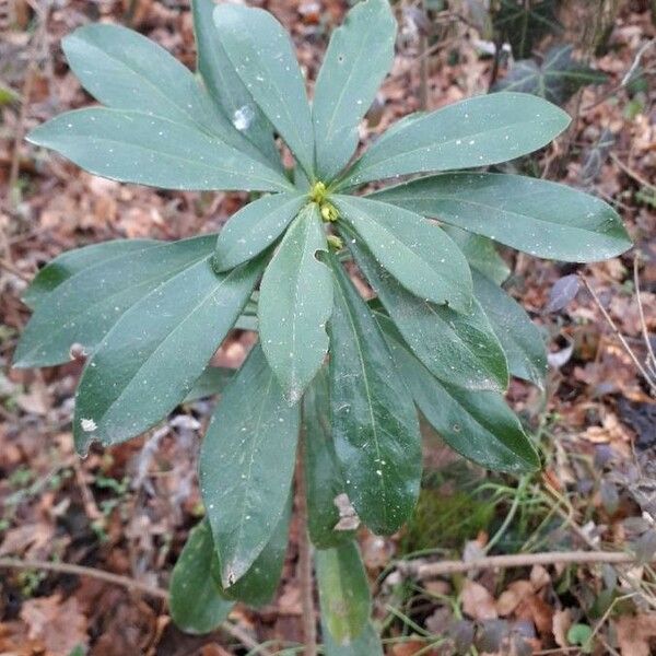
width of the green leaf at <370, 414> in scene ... 33 millimeters
